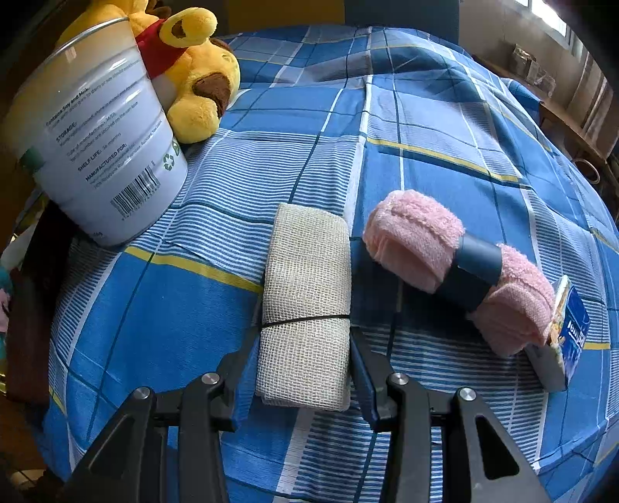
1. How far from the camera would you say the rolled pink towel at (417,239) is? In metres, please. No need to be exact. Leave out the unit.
0.10
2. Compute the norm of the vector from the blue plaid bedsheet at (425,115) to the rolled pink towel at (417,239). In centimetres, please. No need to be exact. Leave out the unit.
21
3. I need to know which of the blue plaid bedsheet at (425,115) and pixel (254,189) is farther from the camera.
blue plaid bedsheet at (425,115)
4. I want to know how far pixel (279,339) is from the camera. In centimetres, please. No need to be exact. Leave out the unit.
10
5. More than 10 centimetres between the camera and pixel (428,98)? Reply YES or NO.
YES
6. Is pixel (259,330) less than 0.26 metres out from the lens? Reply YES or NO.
YES
